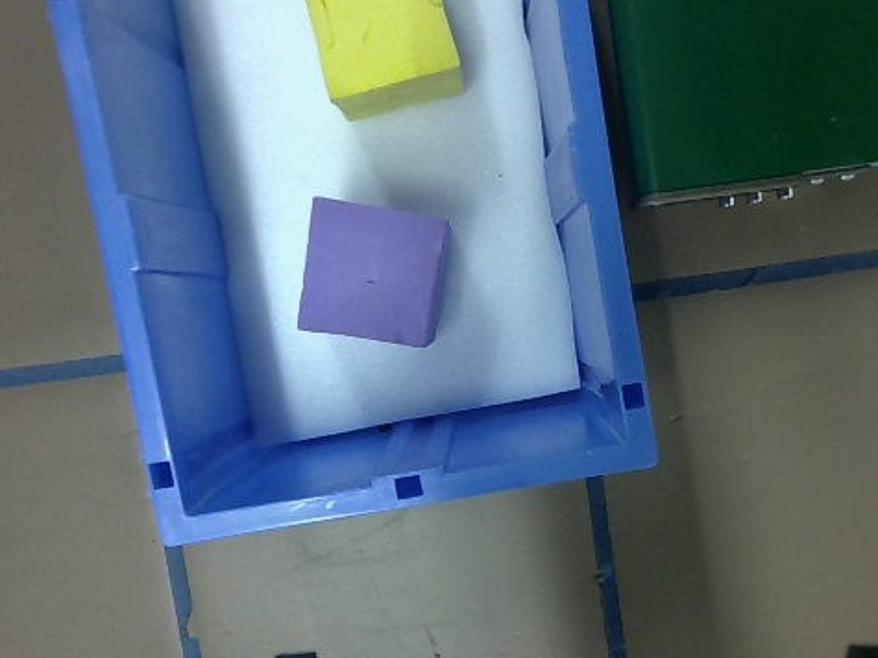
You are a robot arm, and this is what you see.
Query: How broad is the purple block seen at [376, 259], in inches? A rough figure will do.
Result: 2 inches
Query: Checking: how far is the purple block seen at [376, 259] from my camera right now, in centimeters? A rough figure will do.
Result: 37 centimeters
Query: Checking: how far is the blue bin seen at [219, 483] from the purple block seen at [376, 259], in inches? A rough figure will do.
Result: 5 inches
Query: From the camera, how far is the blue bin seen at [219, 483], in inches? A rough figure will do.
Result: 15 inches
